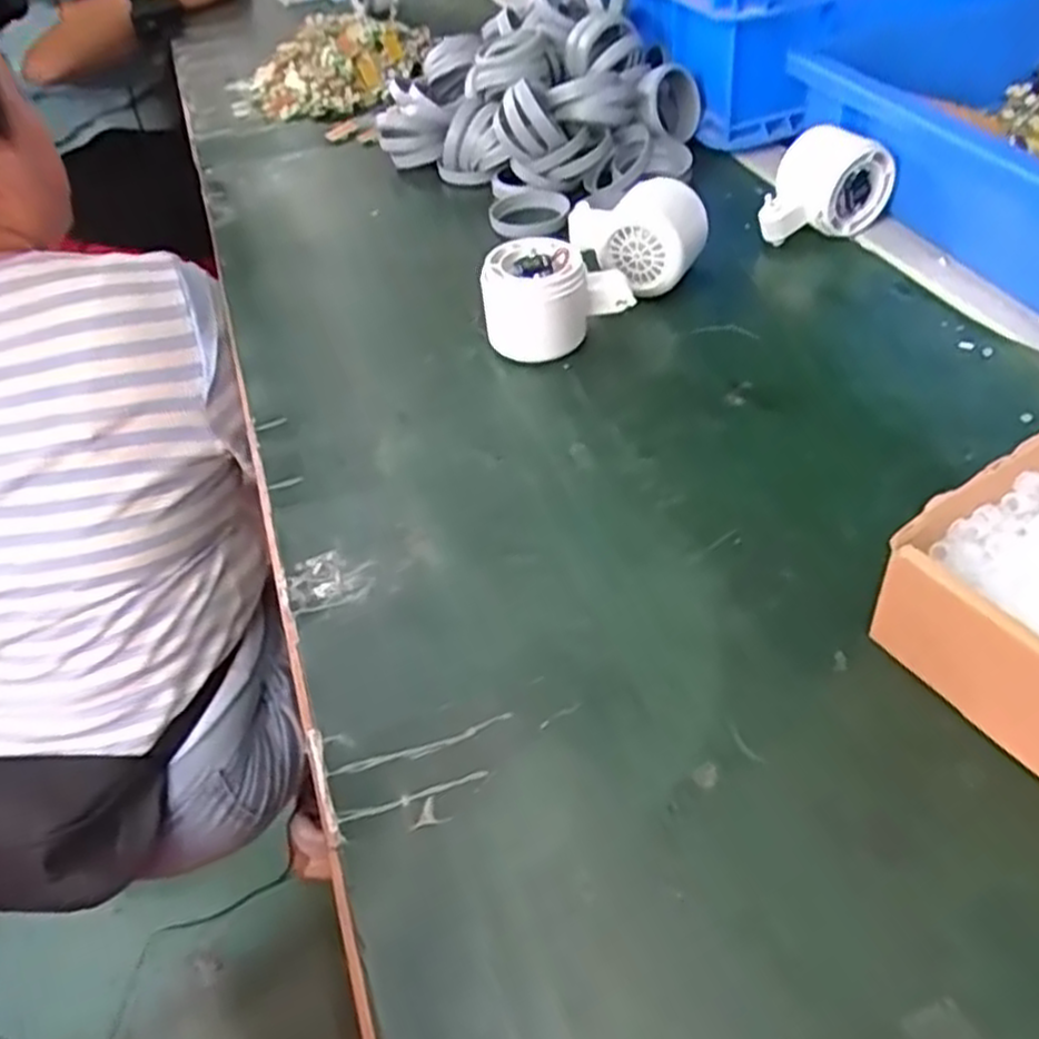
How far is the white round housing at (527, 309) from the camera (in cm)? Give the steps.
Edge pixels: (534, 237), (534, 364)
True size: about 7.5 cm
Size in the image = 364 - 237 = 127 px
Focal length: about 820 px
Depth = focal length * true size / size in the image = 820 * 7.5 / 127 = 48.4 cm
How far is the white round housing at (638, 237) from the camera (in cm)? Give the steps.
Edge pixels: (578, 202), (678, 282)
True size: about 8.1 cm
Size in the image = sqrt((678 - 578)^2 + (282 - 202)^2) = 128 px
Depth = focal length * true size / size in the image = 820 * 8.1 / 128 = 51.9 cm
